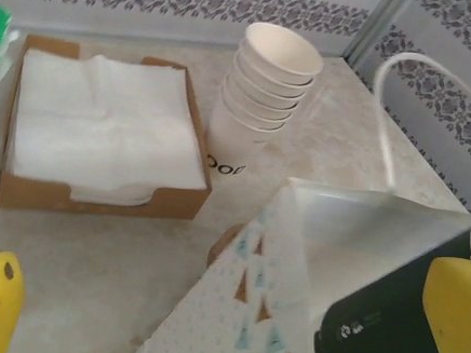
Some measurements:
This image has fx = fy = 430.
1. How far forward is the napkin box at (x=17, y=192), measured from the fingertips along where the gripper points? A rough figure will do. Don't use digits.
two hundred forty-nine millimetres
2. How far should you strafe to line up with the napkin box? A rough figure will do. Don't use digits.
left by one hundred eighty-nine millimetres
